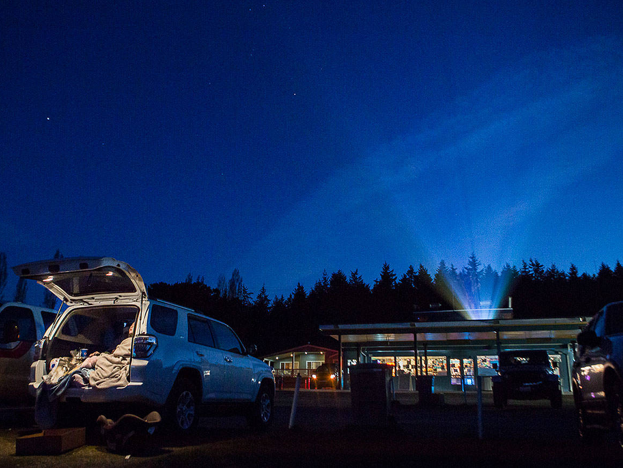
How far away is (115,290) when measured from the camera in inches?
314

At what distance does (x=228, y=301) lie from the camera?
7812 cm

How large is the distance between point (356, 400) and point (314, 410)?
6.17 meters

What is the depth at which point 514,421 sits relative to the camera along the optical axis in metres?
12.4

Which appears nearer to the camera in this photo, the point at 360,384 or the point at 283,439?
the point at 283,439

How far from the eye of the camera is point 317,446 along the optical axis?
297 inches

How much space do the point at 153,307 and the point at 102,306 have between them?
0.92 meters

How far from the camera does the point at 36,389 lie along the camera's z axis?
7.50 metres

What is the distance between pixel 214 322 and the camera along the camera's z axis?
9.74 meters

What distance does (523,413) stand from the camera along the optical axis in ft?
50.1

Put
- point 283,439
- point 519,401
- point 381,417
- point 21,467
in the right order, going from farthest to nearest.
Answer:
point 519,401
point 381,417
point 283,439
point 21,467

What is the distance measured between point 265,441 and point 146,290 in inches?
107

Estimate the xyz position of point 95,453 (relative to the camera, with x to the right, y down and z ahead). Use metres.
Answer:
(-2.56, 2.60, 6.76)

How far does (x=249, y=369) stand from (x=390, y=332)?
22.3 m

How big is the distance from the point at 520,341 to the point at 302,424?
26106 millimetres

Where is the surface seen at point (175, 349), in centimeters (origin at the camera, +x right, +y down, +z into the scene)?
(-184, 156, 771)

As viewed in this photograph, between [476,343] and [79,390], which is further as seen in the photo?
[476,343]

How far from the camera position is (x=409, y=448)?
729cm

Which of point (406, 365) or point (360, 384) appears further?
point (406, 365)

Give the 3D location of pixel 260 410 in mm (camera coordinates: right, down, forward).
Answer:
(-924, 3180, 10340)

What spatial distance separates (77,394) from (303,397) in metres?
19.0

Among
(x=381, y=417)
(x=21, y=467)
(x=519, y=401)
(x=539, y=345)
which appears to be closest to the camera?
(x=21, y=467)

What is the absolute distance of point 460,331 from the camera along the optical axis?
30.5 m
